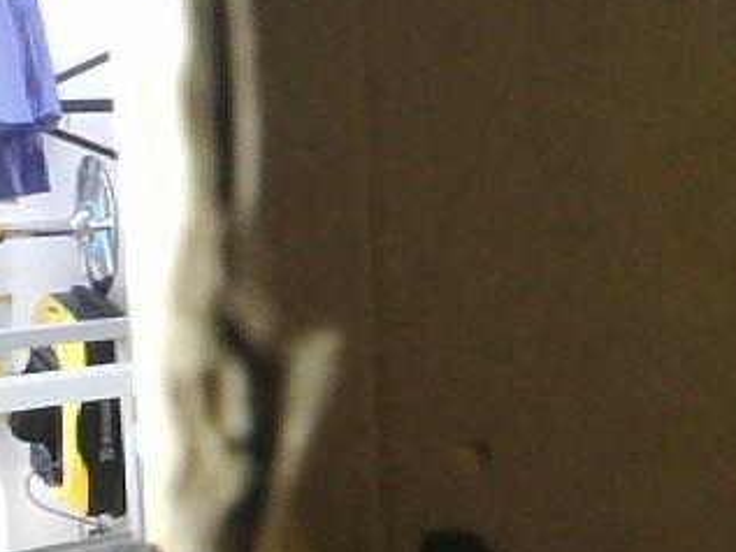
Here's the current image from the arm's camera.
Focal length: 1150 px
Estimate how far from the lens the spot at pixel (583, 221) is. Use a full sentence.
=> The estimated depth of the spot at pixel (583, 221) from the camera is 113 mm.
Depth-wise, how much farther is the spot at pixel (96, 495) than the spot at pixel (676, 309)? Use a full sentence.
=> The depth of the spot at pixel (96, 495) exceeds that of the spot at pixel (676, 309) by 4534 mm.
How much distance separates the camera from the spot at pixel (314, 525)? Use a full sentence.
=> The depth of the spot at pixel (314, 525) is 108 mm.
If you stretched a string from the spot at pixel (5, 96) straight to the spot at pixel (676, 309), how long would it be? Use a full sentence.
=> Between the spot at pixel (5, 96) and the spot at pixel (676, 309), the distance is 3148 mm.
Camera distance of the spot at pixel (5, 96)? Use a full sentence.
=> In this image, the depth of the spot at pixel (5, 96) is roughly 3059 mm.
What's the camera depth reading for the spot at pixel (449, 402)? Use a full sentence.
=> The spot at pixel (449, 402) is at a depth of 110 mm.
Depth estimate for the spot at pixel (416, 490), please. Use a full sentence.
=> The spot at pixel (416, 490) lies at roughly 110 mm from the camera.
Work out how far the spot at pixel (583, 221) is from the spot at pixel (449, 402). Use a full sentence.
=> distance from the spot at pixel (583, 221) to the spot at pixel (449, 402) is roughly 22 mm
